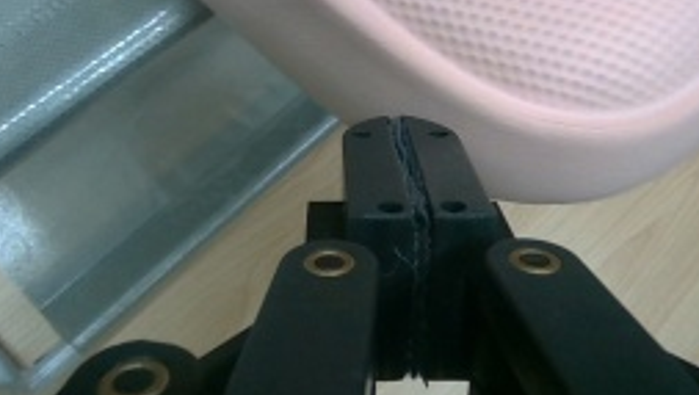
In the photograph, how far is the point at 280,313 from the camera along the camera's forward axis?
0.070 m

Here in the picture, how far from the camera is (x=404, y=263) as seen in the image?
88mm

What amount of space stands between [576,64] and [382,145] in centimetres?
5.5

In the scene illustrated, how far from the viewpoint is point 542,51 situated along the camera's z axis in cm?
13.5

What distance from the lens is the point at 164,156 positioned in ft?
1.028

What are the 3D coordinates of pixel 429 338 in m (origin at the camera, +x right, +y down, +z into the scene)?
(0.012, 0.021, 0.091)

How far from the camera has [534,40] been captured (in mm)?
136

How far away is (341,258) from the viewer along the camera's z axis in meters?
0.081

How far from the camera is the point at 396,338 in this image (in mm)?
91

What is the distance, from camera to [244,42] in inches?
13.30

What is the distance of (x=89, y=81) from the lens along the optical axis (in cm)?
13.1

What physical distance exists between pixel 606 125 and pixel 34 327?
264 millimetres

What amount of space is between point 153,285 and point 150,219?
0.034m

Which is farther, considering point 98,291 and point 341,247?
point 98,291

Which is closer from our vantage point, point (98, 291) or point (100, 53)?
point (100, 53)

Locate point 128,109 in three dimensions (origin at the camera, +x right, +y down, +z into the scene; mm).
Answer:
(-117, -47, 317)

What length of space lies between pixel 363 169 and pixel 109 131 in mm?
250

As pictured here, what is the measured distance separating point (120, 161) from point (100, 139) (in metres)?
0.016

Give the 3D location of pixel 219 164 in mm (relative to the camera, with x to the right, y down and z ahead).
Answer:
(-68, -18, 317)

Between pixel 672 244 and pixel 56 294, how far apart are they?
1.091 feet

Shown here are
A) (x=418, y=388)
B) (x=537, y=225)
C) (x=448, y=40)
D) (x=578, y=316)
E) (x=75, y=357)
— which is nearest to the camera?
(x=578, y=316)

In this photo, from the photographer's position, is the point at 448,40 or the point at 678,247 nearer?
the point at 448,40

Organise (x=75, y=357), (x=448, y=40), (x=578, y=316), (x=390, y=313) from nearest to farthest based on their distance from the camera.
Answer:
(x=578, y=316) → (x=390, y=313) → (x=448, y=40) → (x=75, y=357)
